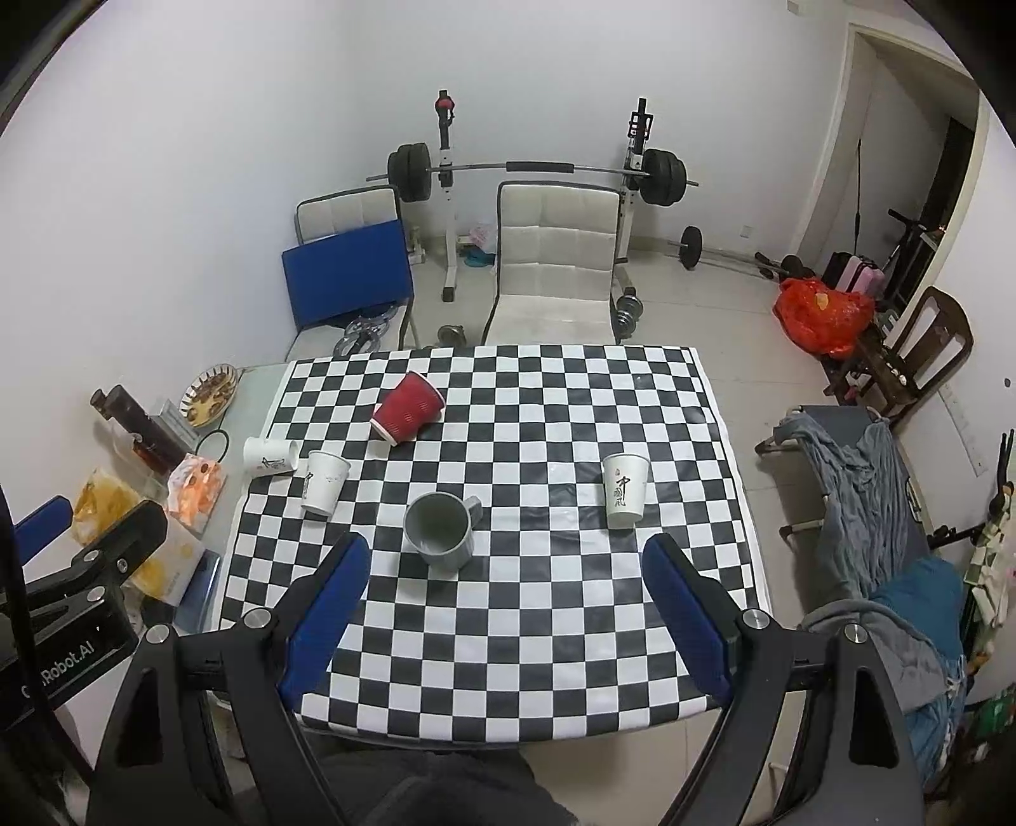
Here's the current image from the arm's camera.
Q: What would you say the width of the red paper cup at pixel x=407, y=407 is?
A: 8.3 centimeters
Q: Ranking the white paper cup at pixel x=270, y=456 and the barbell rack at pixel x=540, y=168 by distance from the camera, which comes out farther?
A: the barbell rack
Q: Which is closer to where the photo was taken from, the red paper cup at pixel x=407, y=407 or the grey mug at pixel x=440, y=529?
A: the grey mug
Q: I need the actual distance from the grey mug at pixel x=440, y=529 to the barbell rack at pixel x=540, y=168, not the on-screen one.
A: 182.1 centimeters
